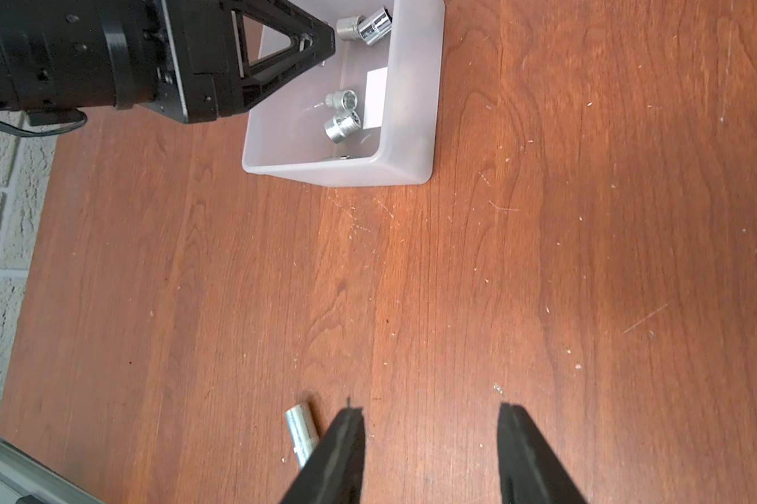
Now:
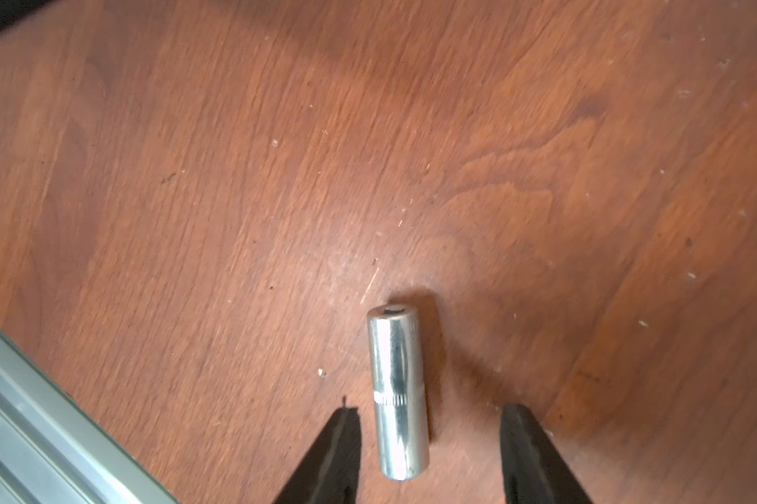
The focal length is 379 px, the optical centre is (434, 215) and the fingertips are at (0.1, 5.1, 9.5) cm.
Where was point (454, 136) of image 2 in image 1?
[304, 319]
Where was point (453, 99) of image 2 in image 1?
[300, 305]
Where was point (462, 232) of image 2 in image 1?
[317, 358]
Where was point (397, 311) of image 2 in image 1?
[297, 404]
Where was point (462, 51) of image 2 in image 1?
[298, 285]
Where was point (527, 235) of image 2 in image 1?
[338, 347]
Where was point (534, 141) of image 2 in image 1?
[329, 308]
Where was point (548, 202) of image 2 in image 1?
[340, 330]
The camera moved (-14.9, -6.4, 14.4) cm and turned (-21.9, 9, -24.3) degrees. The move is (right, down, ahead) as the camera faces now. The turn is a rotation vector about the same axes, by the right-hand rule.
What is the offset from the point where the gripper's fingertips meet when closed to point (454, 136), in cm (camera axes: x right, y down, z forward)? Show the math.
In image 1: (304, 319)
Lens distortion: small
With the camera's turn undone = (304, 319) rotated by (21.9, -9, 24.3) degrees = (232, 97)
Shift in x = 232 - 454 = -222 px
Pixels from centre = 232 - 434 = -202 px
Depth = (focal length · move right - pixels from centre · move ahead) / shift = (379 · (-14.9) - (-202) · 14.4) / (-222) = (-5647.1 - (-2908.8)) / (-222) = -2738.3 / (-222) = 12.3 cm
Right of the camera ≈ 0.7 cm
Down from the camera ≈ -2.4 cm
From the fingertips = (right, down, depth) - fingertips = (0.7, -2.4, 12.3) - (0.1, 5.1, 9.5) = (0.6, -7.5, 2.8) cm
Between the fingers? no
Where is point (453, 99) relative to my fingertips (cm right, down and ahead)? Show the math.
In image 1: (300, 305)
Lens distortion: small
With the camera's turn undone = (300, 305) rotated by (21.9, -9, 24.3) degrees = (231, 81)
Shift in x = 231 - 453 = -222 px
Pixels from centre = 231 - 434 = -203 px
Depth = (focal length · move right - pixels from centre · move ahead) / shift = (379 · (-14.9) - (-203) · 14.4) / (-222) = (-5647.1 - (-2923.2)) / (-222) = -2723.9 / (-222) = 12.3 cm
Right of the camera ≈ 0.6 cm
Down from the camera ≈ -3.5 cm
From the fingertips = (right, down, depth) - fingertips = (0.6, -3.5, 12.3) - (0.1, 5.1, 9.5) = (0.5, -8.6, 2.8) cm
Between the fingers? no
